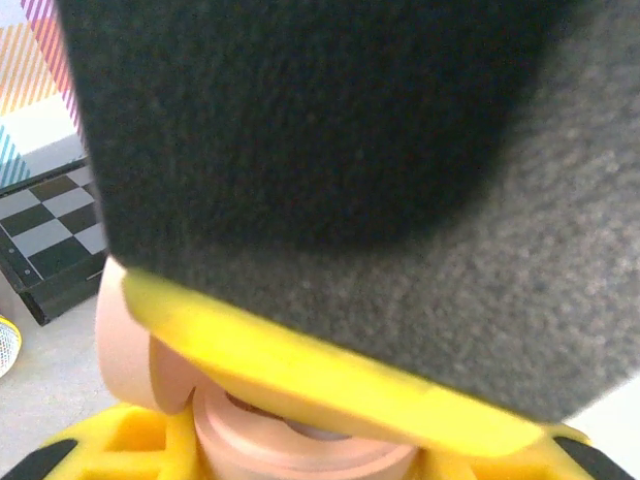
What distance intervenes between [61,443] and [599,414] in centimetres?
31.8

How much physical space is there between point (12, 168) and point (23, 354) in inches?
12.53

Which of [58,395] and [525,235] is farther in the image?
[58,395]

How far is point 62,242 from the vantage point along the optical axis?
350 millimetres

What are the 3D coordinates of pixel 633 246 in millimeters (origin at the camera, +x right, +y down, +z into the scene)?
(20, 0, 26)

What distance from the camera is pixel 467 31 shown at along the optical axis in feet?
0.08

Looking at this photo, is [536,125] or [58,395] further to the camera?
[58,395]

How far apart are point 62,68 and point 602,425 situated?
699 mm

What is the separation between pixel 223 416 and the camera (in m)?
0.06

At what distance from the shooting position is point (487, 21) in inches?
0.92

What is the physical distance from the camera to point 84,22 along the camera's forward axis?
2.5 centimetres

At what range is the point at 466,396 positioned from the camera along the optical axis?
0.101ft

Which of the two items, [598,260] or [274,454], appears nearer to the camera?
[598,260]

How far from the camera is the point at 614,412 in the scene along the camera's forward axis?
0.27 m

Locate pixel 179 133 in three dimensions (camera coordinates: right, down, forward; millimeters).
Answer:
(-9, -7, 27)

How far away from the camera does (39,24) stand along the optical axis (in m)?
0.50

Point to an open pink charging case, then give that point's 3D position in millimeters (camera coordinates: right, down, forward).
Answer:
(296, 448), at (-3, 28, 53)

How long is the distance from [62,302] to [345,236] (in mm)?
379
